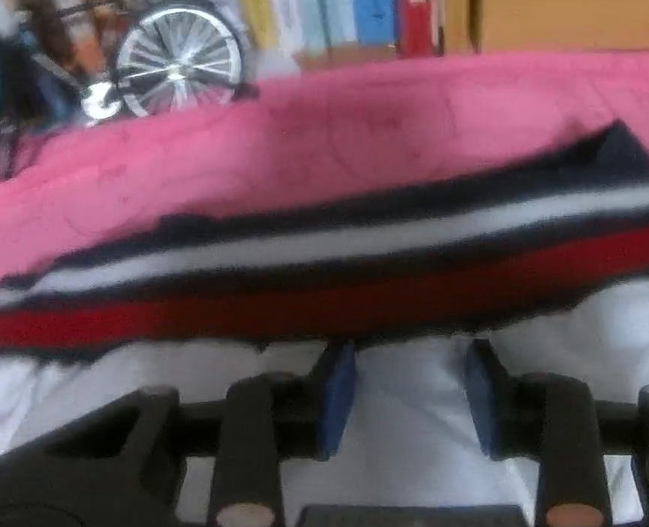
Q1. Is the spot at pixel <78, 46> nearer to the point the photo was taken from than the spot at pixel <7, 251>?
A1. No.

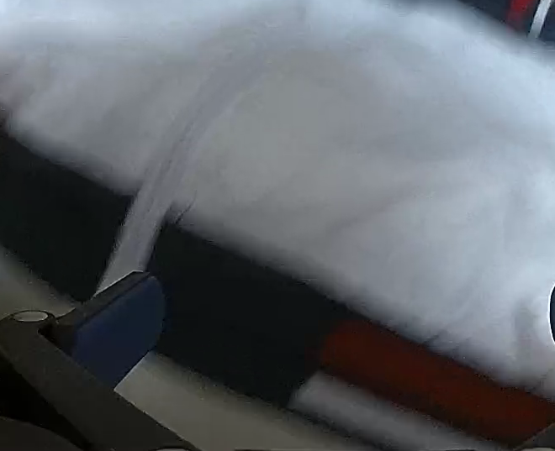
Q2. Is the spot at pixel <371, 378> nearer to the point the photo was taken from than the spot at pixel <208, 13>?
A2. Yes.

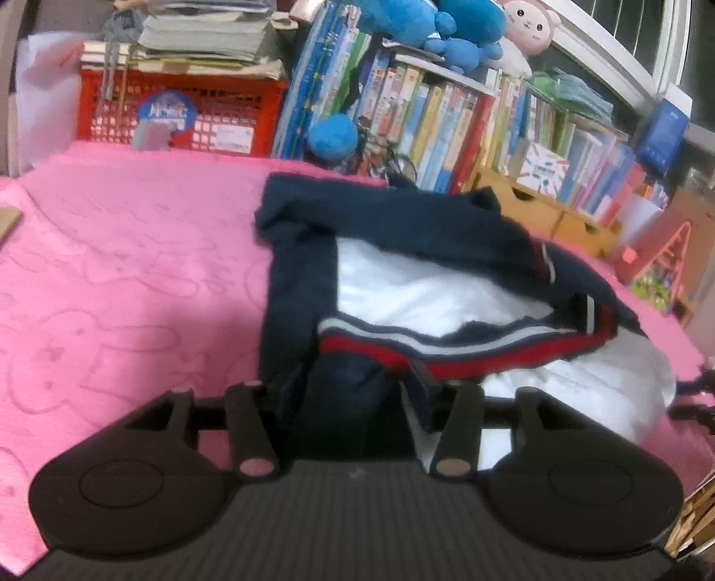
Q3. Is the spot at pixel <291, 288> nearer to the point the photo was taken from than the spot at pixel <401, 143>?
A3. Yes.

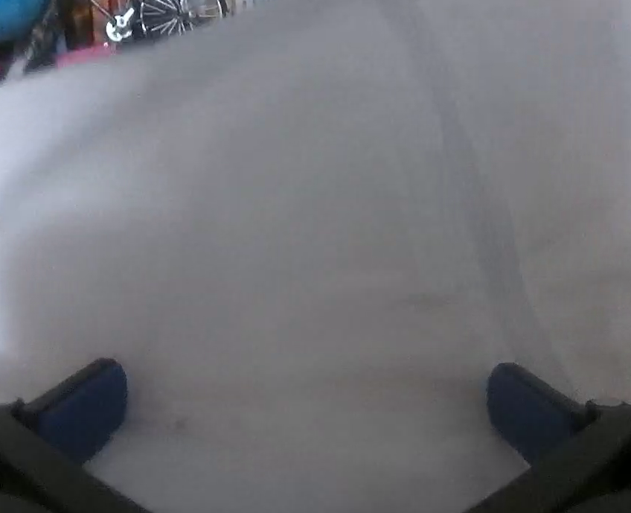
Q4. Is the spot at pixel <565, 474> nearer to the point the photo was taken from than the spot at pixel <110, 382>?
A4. Yes.

